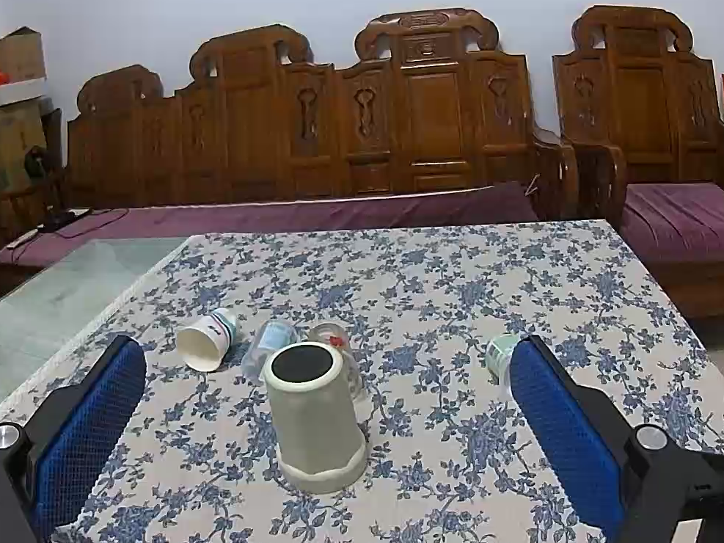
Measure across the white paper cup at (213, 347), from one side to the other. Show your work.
Physical span ≈ 6.7 cm
Opposite edges: (198, 320), (222, 364)
Span in pixels = √((222 - 198)² + (364 - 320)²) = 50 px
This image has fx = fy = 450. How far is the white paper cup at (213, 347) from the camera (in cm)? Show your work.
Depth = focal length · physical span / span in pixels = 450 · 6.7 / 50 = 60.3 cm
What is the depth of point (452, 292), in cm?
70.0
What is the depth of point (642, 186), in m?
1.261
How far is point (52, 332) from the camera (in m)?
0.724
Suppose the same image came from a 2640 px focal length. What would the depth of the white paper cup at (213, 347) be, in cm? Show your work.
Depth = focal length · physical span / span in pixels = 2640 · 6.7 / 50 = 353.8 cm
